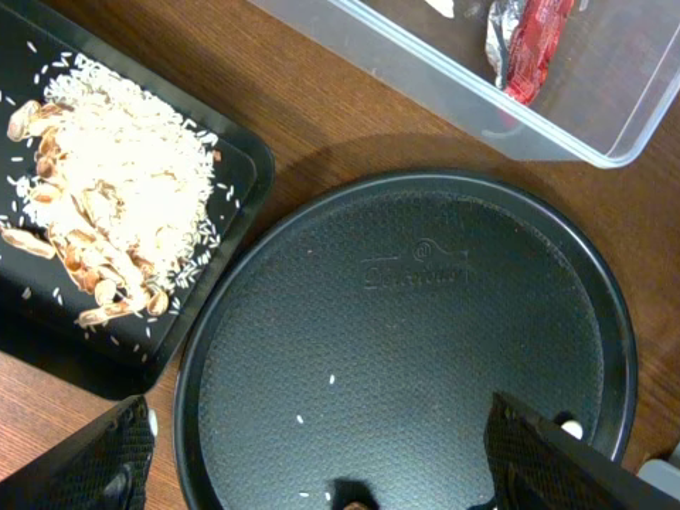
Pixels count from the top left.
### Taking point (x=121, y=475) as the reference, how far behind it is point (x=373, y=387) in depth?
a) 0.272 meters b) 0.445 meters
a

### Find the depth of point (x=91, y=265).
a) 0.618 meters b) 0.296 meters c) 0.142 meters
b

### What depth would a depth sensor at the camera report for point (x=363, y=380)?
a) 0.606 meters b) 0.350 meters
b

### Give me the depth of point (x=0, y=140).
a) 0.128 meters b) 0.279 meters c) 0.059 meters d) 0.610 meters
b

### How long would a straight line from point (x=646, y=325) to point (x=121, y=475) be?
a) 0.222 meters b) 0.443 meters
b

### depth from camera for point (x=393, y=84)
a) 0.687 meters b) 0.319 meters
b

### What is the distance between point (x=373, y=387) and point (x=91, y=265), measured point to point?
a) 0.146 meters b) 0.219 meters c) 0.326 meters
b

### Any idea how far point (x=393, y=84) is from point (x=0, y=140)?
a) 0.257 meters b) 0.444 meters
a

